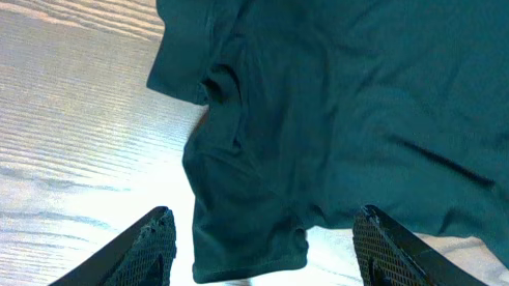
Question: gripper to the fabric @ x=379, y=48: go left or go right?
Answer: right

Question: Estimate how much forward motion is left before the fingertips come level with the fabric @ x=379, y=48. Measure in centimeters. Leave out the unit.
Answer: 36.3

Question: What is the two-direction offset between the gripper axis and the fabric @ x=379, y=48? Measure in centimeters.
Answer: 15.2 right, then 5.8 down

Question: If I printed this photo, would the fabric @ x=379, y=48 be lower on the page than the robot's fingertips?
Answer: no

